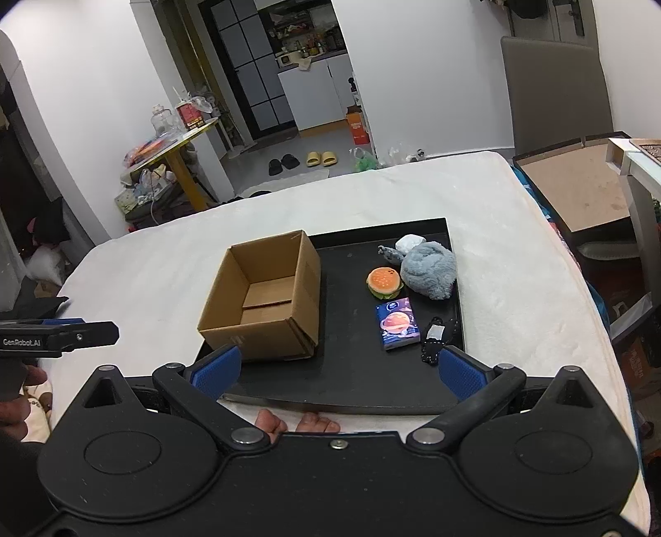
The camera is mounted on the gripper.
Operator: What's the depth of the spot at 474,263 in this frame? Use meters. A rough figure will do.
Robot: 0.43 m
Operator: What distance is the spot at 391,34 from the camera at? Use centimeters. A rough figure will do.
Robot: 110 cm
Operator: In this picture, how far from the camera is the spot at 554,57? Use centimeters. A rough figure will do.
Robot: 50 cm
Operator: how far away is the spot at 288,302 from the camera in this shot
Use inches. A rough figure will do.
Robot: 19 in
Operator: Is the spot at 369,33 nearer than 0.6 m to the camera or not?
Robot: No
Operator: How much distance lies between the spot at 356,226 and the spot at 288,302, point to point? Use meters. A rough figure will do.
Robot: 0.22 m
